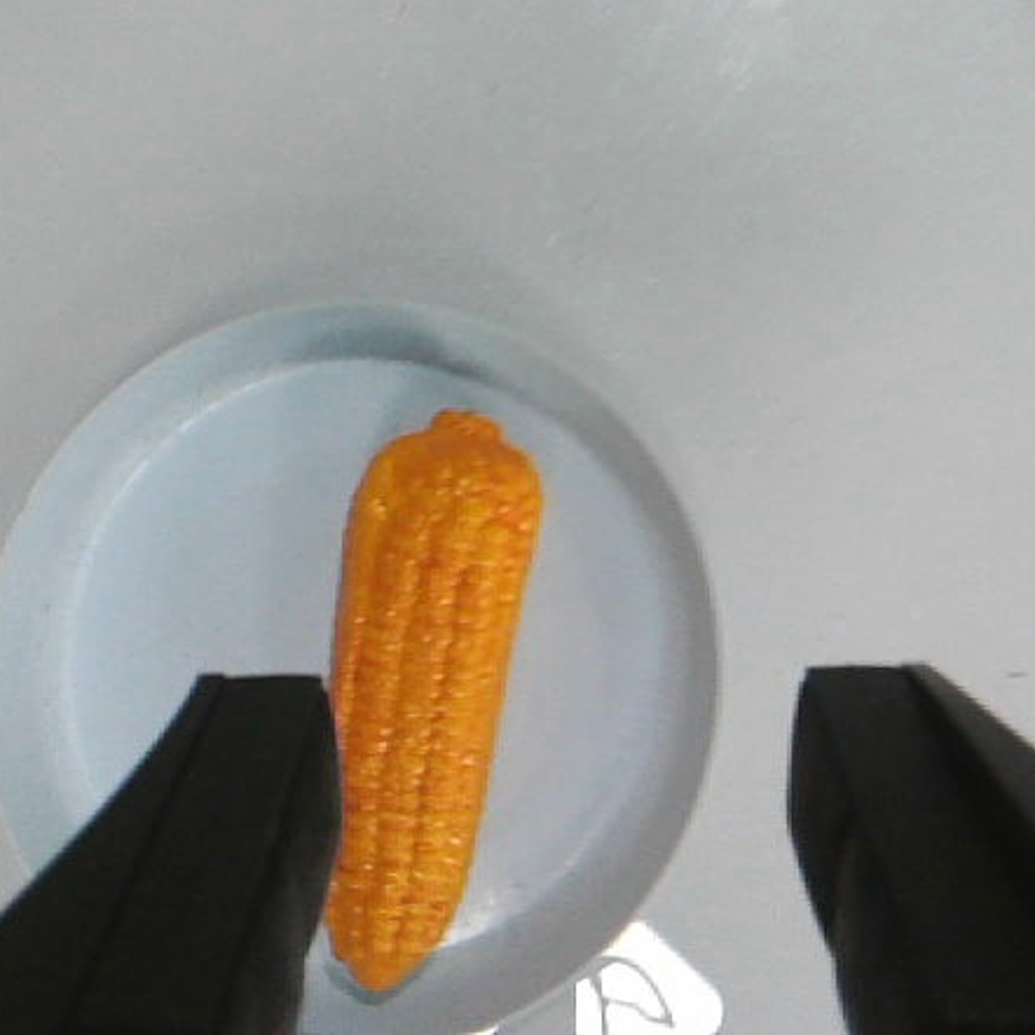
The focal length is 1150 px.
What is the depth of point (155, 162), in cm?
30.8
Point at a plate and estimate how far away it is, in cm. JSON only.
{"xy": [101, 593], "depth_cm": 30.3}
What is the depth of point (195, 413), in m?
0.302
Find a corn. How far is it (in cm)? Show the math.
Location: (422, 684)
Edge pixels: (353, 978), (467, 413)
Size in pixels = sqrt((467 - 353)^2 + (978 - 413)^2) = 576 px
Real size ≈ 13.9 cm
Depth = focal length * real size / size in pixels = 1150 * 13.9 / 576 = 27.8 cm
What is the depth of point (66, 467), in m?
0.293
